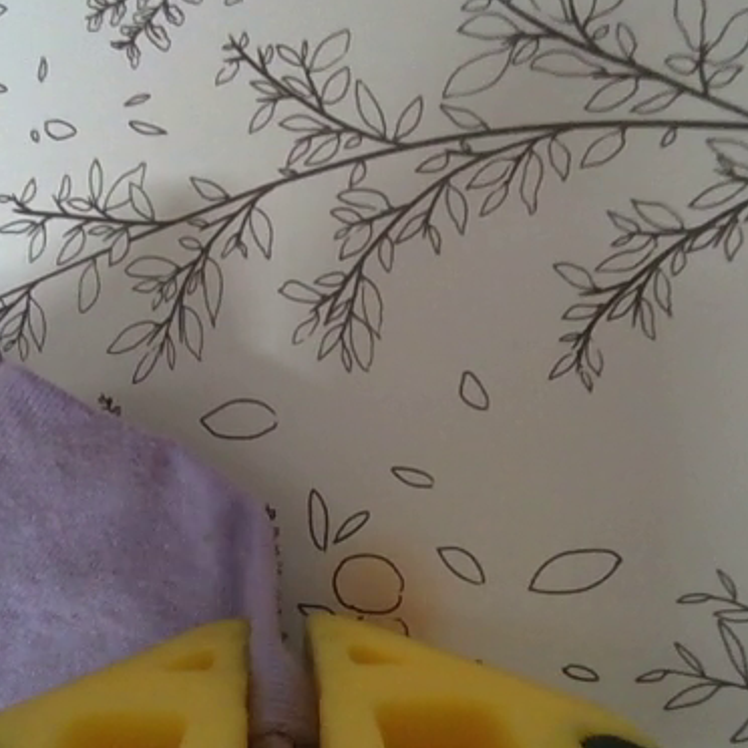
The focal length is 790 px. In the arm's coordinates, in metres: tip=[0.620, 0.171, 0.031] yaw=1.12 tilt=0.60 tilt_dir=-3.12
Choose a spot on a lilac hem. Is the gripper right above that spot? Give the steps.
Lilac hem: at (85, 535)
Going straight down, the gripper lands at: (281, 652)
Error right in the picture: about -0.023 m
Error up in the picture: about 0.013 m
Picture right, in the arm's axes = (cos(yaw), sin(yaw)) = (cos(1.12), sin(1.12)) = (0.436, 0.900)
Picture up, in the arm's axes = (-sin(yaw), cos(yaw)) = (-0.900, 0.436)
Move = error right * picture right + error up * picture up = -0.023 * (0.436, 0.900) + 0.013 * (-0.900, 0.436) = (-0.022, -0.015) m
New position = tip + move = (0.620, 0.171) + (-0.022, -0.015) = (0.598, 0.156) m
Length of the move = sqrt((-0.022)^2 + (-0.015)^2) = 0.027 m
Lined up (within 0.02 m)? 0.027 >= 0.02, so no
